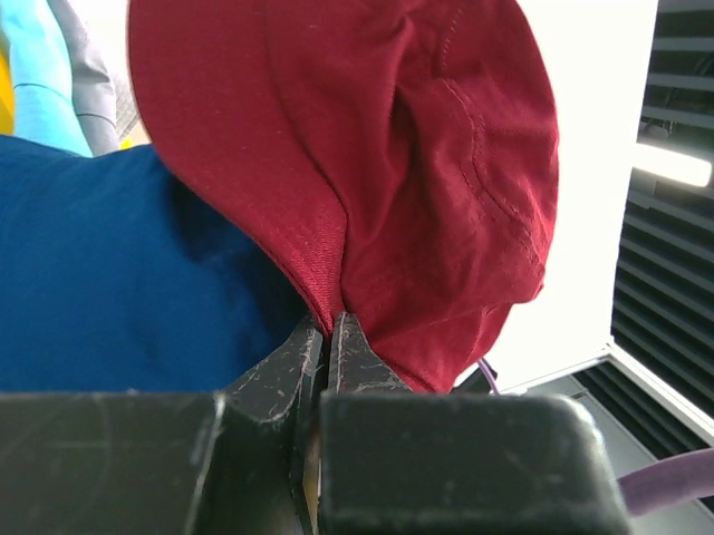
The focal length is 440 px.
The surface at [683, 49] vs the surface at [70, 83]: is the first one nearer the camera? (Y/N)

N.

The surface at [238, 425] vs the surface at [344, 366]: is the first one nearer the camera? (Y/N)

Y.

The surface at [703, 390] vs the surface at [629, 404]: is the first one nearer the camera? (Y/N)

Y.

Taking 30 centimetres as the threshold, is the surface at [115, 242] beyond it from the camera? (Y/N)

N.

How far does the surface at [70, 83] sit from the surface at [115, 242]? No need to be exact. Don't use digits.

Twenty-three centimetres.

Straight-line distance, the surface at [344, 366] to the surface at [683, 49]? No need to be exact. Don't use digits.

Two hundred fifty-two centimetres.

